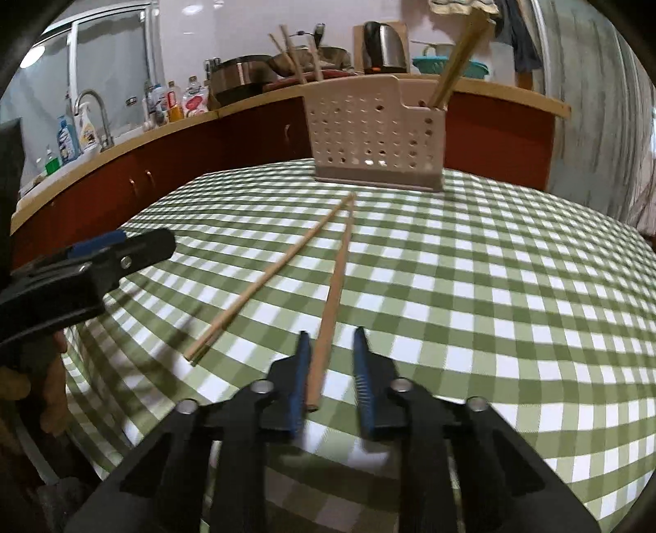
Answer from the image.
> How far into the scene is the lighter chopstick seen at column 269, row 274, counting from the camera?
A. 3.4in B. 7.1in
B. 7.1in
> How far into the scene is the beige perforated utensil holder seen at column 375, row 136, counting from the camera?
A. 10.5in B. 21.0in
A. 10.5in
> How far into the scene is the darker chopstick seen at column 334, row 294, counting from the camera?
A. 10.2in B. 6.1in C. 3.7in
B. 6.1in
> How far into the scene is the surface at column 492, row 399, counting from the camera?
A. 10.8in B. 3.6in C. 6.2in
B. 3.6in
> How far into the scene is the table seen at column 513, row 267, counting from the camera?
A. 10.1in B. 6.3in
B. 6.3in
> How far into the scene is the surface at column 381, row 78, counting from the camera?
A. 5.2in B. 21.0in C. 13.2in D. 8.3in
D. 8.3in
